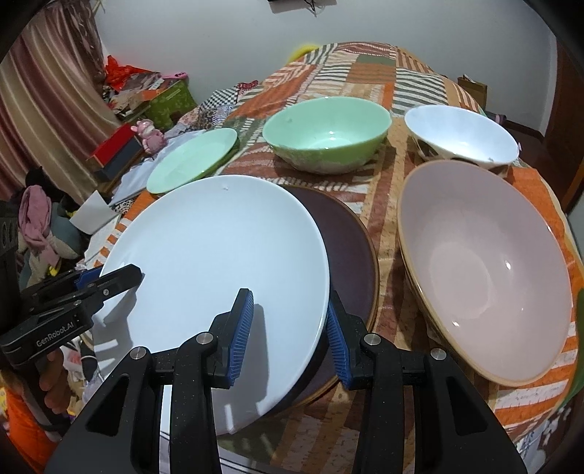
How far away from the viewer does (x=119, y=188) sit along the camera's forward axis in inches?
28.67

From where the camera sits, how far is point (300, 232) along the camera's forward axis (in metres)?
0.134

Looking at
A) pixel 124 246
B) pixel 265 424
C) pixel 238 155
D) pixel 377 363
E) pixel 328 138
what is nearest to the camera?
pixel 377 363

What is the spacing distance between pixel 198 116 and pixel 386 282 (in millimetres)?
1160

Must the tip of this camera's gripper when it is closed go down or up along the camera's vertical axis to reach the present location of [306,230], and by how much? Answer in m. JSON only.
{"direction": "up", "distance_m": 0.043}

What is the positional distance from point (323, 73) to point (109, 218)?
81.1 cm

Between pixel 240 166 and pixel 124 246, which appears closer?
pixel 124 246

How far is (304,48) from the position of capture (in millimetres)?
1071

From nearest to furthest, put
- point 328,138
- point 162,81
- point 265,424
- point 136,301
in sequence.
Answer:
point 265,424 < point 136,301 < point 328,138 < point 162,81

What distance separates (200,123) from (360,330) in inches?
44.71

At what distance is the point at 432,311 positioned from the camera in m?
0.070

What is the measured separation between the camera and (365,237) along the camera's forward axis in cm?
14.2

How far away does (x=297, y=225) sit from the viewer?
13.7 cm

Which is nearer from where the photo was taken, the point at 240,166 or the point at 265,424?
the point at 265,424

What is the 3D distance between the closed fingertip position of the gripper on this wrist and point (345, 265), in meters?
0.043

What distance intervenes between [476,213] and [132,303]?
283 millimetres

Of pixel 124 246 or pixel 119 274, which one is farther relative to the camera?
pixel 124 246

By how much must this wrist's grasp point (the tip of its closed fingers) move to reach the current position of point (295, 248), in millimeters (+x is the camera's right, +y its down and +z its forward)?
(5, -33, 4)

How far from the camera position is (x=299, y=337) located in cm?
10.2

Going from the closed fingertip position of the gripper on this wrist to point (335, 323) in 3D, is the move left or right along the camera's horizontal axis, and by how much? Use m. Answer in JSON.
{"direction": "right", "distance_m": 0.020}

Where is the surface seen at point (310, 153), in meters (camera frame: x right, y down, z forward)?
(0.022, -0.076, 0.184)

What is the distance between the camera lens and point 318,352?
0.109 m

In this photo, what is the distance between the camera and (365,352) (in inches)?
2.78

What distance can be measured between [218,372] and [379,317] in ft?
0.320

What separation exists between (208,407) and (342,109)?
31.4 centimetres

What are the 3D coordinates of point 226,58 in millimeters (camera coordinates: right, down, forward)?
(-426, -1340, 1193)

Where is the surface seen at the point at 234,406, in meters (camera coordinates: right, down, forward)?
(-0.025, 0.081, 0.087)
